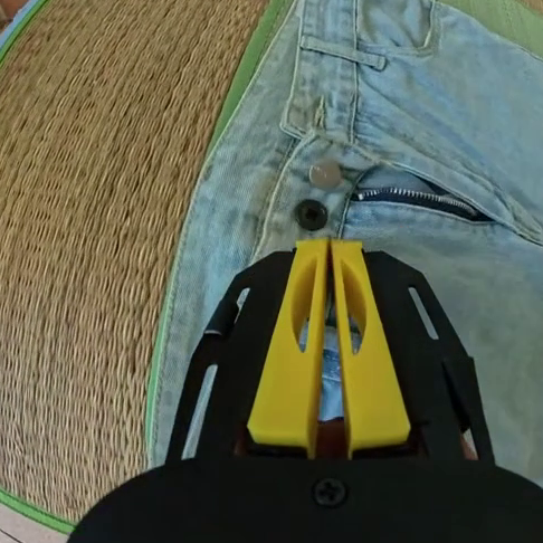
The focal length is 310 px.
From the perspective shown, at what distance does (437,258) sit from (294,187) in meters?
0.112

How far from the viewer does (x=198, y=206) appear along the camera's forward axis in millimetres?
207

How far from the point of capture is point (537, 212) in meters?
0.229

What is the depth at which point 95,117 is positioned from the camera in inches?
8.76

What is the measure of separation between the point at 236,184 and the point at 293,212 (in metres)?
0.043

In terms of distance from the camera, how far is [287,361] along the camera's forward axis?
0.078 m

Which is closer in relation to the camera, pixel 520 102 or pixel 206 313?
pixel 206 313

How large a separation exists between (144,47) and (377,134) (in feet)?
0.742

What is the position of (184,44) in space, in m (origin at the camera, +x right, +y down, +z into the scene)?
(-0.088, -0.203, 0.240)

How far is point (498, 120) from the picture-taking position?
240 mm

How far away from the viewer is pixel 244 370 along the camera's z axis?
0.256 feet

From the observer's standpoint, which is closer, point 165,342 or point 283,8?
point 165,342

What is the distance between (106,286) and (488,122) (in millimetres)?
361

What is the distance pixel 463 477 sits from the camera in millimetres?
44

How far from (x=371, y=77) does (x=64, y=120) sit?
26.6 centimetres

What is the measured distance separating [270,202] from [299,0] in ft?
0.751

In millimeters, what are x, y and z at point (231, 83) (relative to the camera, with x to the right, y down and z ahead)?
(-38, -154, 235)

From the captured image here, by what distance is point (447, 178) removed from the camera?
0.701 feet

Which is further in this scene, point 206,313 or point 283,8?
point 283,8

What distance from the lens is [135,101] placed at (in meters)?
0.228

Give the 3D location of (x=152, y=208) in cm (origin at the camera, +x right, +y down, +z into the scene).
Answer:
(-8.5, -4.3, 21.4)
